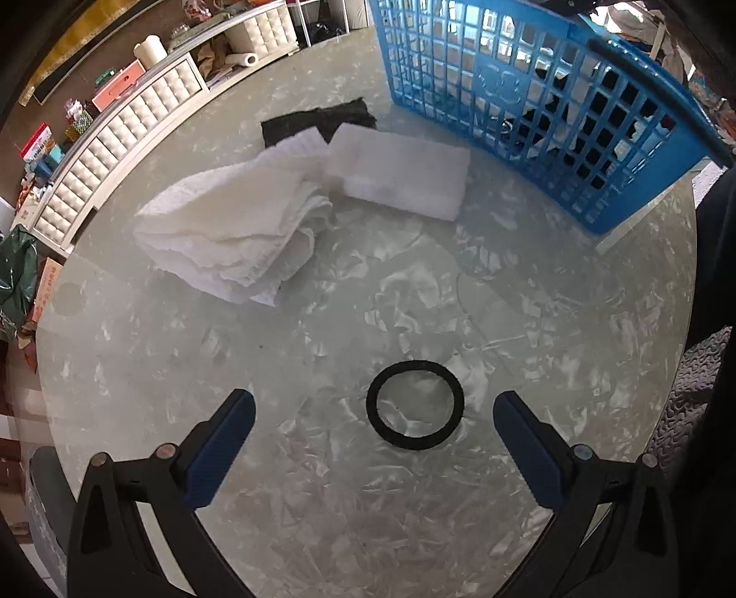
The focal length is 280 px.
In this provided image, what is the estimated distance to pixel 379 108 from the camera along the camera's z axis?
0.208 meters

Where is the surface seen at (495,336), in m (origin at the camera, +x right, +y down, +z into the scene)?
(0.067, 0.015, 0.141)

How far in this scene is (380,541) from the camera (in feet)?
0.369

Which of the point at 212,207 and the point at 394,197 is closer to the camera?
the point at 212,207

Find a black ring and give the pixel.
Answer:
(415, 405)

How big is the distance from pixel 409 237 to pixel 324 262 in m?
0.053

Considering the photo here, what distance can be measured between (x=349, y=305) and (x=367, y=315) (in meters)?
0.012

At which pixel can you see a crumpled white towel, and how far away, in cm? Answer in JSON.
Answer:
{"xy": [234, 229], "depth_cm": 12.7}

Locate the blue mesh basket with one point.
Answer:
[543,101]

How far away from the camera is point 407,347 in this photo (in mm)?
144

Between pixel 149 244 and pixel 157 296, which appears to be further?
pixel 157 296

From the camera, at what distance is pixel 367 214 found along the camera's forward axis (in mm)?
171

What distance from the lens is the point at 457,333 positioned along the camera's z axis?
0.144 meters

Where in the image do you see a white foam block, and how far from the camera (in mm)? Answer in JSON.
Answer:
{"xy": [400, 177], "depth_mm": 159}

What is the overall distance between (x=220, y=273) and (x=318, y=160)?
0.280 ft

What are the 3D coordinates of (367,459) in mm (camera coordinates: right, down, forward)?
(-2, 76, 128)

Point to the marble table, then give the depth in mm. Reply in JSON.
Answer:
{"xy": [321, 506], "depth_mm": 121}

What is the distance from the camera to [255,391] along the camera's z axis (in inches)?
5.64

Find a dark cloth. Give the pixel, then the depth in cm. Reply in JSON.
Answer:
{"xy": [321, 120], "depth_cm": 19.4}

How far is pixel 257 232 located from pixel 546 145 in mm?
182

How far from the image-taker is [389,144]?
0.163 metres

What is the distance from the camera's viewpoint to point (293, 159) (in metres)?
0.141

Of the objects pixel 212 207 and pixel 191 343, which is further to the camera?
pixel 191 343
